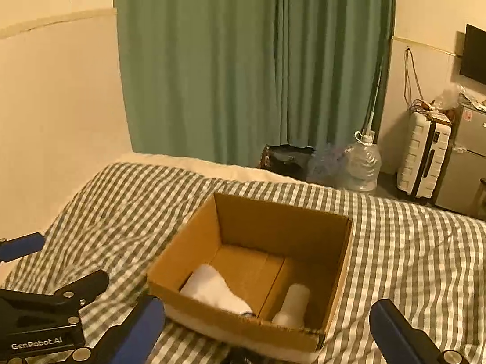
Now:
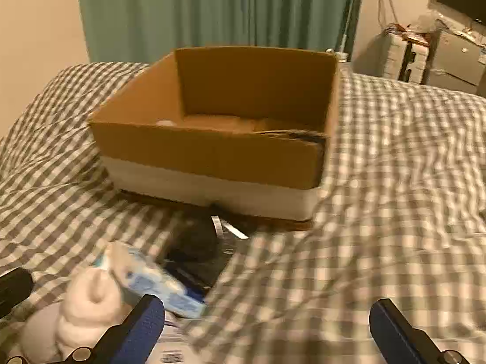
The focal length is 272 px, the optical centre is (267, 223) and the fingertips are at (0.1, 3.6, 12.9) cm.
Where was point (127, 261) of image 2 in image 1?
out of view
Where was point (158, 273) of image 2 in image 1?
out of view
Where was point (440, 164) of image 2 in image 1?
[428, 309]
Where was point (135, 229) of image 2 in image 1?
[182, 352]
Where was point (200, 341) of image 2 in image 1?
out of view
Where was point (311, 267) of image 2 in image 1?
out of view
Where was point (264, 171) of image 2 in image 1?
[280, 342]
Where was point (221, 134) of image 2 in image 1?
[252, 323]
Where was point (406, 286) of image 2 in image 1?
out of view
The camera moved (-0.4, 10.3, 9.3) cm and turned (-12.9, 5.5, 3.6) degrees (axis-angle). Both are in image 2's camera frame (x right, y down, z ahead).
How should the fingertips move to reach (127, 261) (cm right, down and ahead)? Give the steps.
In image 1: out of view, so can't triangulate
Depth by eye ≈ 15.9 cm
Right of the camera ≈ -9.1 cm
Down from the camera ≈ 2.5 cm
From the fingertips = (right, down, depth) - fingertips = (-9.1, 2.5, 15.9) - (0.1, 3.6, 12.9) = (-9.2, -1.1, 3.0) cm
If I closed now, would that point be between the fingertips? no
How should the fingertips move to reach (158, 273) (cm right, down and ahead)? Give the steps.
In image 1: out of view, so can't triangulate
Depth by eye ≈ 16.8 cm
Right of the camera ≈ -7.2 cm
Down from the camera ≈ 3.3 cm
From the fingertips = (right, down, depth) - fingertips = (-7.2, 3.3, 16.8) - (0.1, 3.6, 12.9) = (-7.3, -0.3, 3.9) cm
If I closed now, would that point be between the fingertips? no
